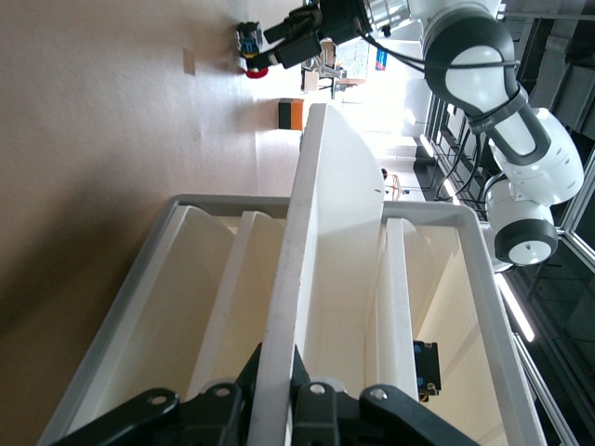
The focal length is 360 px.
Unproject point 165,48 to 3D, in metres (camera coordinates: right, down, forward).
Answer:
(-0.124, -0.165, 0.330)

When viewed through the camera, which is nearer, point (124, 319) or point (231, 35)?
point (124, 319)

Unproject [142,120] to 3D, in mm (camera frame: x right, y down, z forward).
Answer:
(-132, -90, 301)

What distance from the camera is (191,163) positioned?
40.6 centimetres

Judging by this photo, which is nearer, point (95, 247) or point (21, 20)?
point (21, 20)

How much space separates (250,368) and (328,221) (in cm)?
17.1

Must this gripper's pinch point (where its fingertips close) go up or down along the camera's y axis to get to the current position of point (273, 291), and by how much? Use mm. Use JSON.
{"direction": "up", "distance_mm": 36}

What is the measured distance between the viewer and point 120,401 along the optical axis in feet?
0.803

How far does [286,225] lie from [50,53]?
168 millimetres

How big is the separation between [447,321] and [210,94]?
1.232ft

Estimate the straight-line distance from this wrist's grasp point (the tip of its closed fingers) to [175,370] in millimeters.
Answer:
166

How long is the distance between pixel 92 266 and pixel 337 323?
0.703 ft

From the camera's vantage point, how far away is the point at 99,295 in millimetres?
259

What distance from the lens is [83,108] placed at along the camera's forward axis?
23.0cm

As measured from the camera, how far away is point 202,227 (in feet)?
1.145

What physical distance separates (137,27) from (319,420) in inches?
12.27

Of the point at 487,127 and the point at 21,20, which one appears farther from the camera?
the point at 487,127

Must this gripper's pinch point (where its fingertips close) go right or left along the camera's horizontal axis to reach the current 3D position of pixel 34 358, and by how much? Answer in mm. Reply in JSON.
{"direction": "left", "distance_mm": 141}

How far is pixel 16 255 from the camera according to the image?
187mm

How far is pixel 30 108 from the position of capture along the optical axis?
0.624 ft

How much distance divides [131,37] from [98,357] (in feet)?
0.785

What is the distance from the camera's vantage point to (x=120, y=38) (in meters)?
0.262

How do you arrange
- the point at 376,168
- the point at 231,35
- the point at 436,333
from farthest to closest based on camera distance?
the point at 231,35 > the point at 436,333 > the point at 376,168

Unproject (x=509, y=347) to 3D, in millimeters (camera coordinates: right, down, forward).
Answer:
(141, 81, 240)

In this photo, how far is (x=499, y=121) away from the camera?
1.477 ft

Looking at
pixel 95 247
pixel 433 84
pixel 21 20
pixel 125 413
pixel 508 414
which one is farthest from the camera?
pixel 433 84

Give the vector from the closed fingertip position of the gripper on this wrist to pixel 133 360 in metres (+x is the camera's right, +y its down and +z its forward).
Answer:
(-0.111, 0.035, 0.096)
